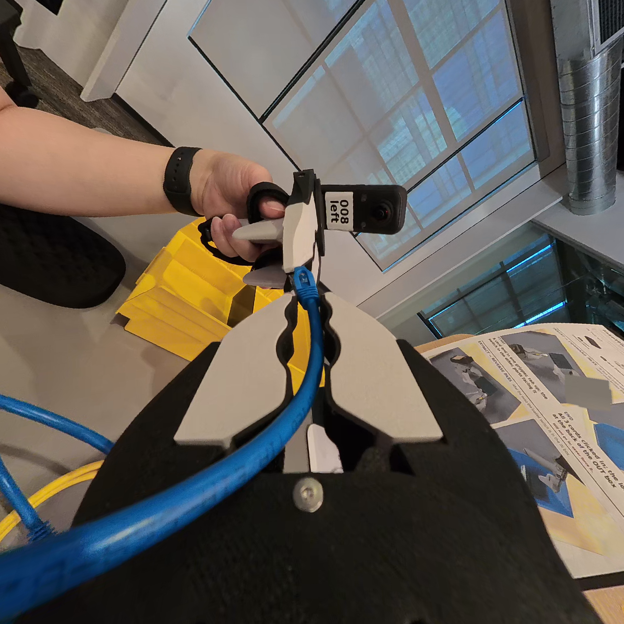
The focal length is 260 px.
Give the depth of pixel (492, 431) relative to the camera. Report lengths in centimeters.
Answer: 6.6 centimeters.
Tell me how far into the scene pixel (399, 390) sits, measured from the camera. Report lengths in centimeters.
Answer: 7.6 centimeters.
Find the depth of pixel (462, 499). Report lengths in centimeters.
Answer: 5.2 centimeters.
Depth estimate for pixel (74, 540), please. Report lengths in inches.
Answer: 1.6 inches.
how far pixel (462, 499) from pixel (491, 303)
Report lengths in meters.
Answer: 5.283 meters.
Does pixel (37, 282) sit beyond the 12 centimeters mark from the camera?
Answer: Yep.
